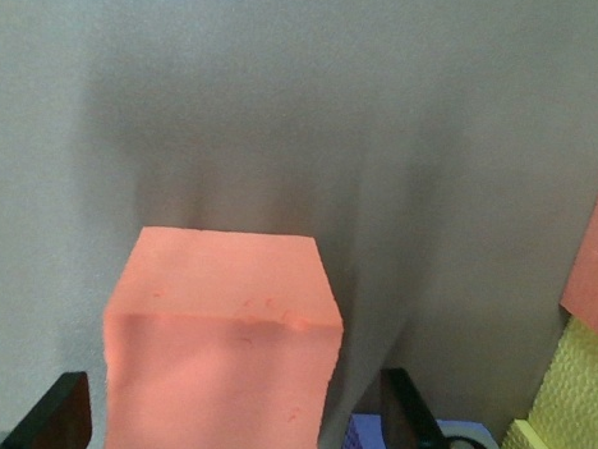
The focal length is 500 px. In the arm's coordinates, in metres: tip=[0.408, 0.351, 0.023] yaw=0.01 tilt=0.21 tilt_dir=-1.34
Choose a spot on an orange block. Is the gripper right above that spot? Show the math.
Orange block: pixel (220, 360)
Going straight down, the gripper lands at: (237, 378)
Offset right in the picture ≈ -0.003 m
Offset up in the picture ≈ 0.032 m
Picture right, in the arm's axes = (cos(yaw), sin(yaw)) = (cos(0.01), sin(0.01)) = (1.000, 0.010)
Picture up, in the arm's axes = (-sin(yaw), cos(yaw)) = (-0.010, 1.000)
Move = offset right · picture right + offset up · picture up = -0.003 · (1.000, 0.010) + 0.032 · (-0.010, 1.000) = (-0.003, 0.032) m
Target = tip + move = (0.408, 0.351) + (-0.003, 0.032) = (0.405, 0.383) m
Length of the move = √((-0.003)² + 0.032²) = 0.032 m
Lined up (within 0.02 m)? 0.032 ≥ 0.02, so no
